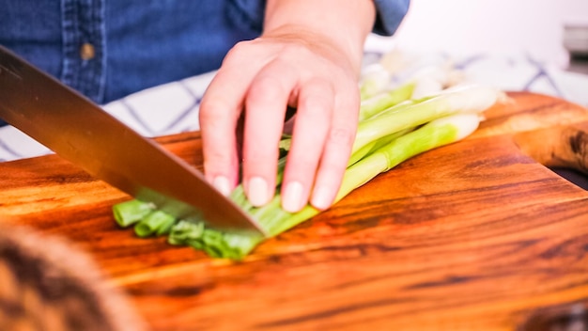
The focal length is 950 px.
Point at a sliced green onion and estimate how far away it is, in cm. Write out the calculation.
Location: (131, 212)
Endpoints: (115, 216), (154, 205)
Size in the image = √((154 − 115)² + (216 − 205)²) = 41 px
Real size ≈ 2.3 cm
Distance from the camera = focal length × real size ÷ size in the image = 950 × 2.3 ÷ 41 = 53.3 cm
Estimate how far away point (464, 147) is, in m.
0.656
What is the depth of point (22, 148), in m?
0.666
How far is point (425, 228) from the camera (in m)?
0.541
